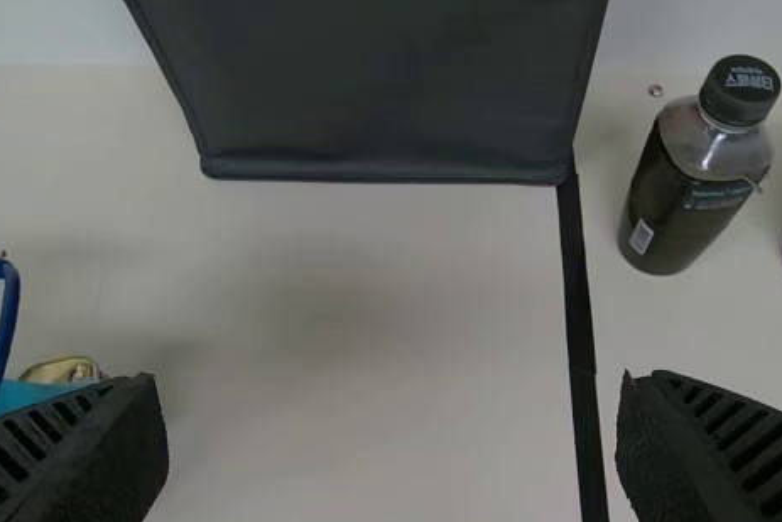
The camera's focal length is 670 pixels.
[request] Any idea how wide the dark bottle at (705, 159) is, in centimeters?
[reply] It measures about 7.3 cm.
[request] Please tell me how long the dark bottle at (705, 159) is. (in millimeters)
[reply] Maybe 162 mm.
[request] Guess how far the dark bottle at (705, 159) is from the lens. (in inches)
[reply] It's 15.6 in away.
